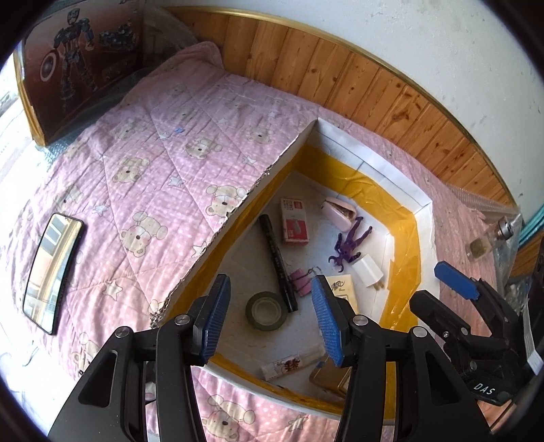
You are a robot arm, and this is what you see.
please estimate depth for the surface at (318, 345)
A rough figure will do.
23 centimetres

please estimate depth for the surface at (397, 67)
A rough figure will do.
38 centimetres

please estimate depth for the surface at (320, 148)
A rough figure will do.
29 centimetres

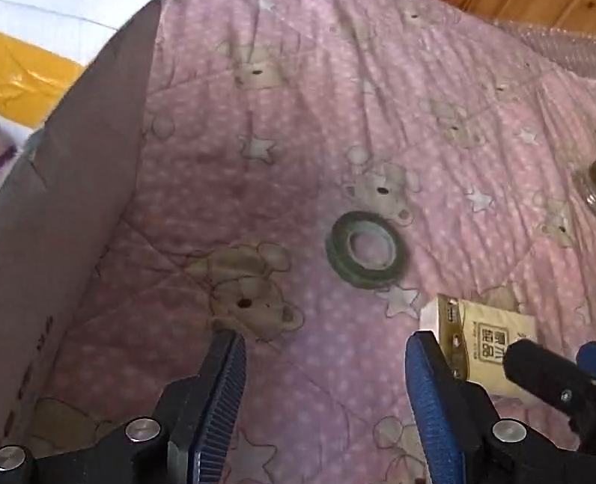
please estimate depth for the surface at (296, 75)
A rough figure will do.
34 centimetres

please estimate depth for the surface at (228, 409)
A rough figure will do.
10 centimetres

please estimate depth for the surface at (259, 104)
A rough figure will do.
31 centimetres

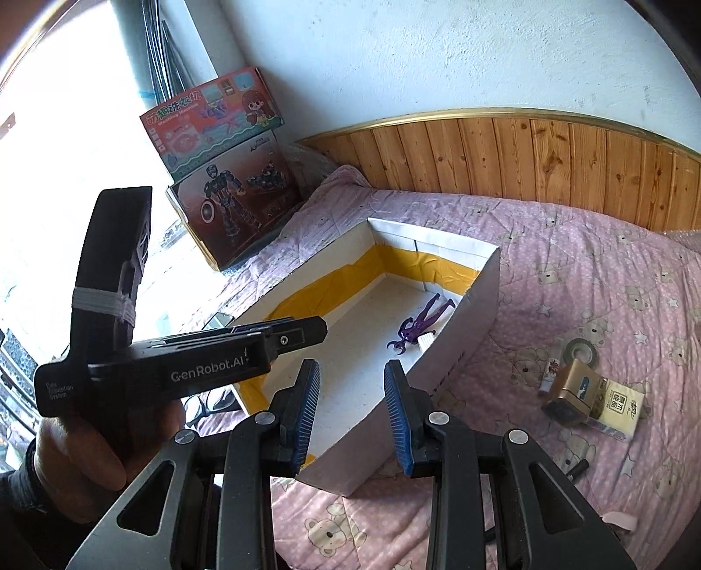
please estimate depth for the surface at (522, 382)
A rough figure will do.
26 centimetres

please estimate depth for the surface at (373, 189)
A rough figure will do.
83 centimetres

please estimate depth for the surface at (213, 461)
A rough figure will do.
6 centimetres

